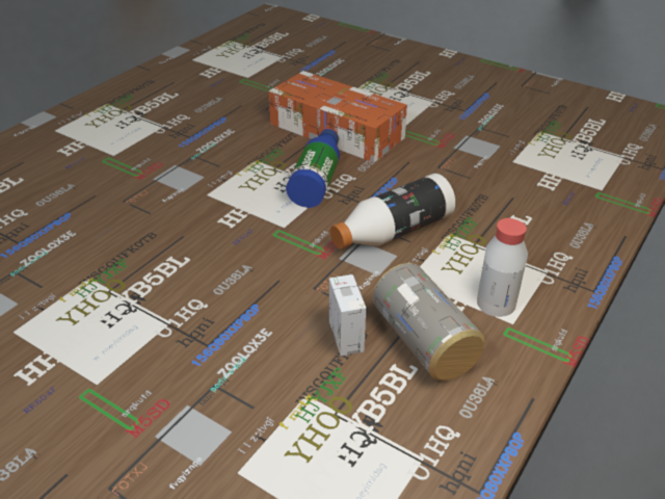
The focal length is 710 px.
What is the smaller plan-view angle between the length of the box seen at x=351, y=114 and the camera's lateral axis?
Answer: 36 deg
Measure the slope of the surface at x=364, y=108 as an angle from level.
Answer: 0 deg
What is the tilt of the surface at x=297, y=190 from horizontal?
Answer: 90 deg
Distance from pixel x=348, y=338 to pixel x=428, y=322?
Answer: 8.7 cm
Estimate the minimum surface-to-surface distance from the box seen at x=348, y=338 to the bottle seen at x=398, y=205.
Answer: 9.8 cm
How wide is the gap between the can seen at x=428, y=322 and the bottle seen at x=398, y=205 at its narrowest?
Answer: 8.7 cm
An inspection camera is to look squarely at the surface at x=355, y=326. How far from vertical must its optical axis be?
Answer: 90 deg
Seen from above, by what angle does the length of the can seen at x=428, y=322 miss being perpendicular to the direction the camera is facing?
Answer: 63 deg
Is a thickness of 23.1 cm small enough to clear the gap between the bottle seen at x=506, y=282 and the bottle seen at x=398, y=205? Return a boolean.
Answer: false
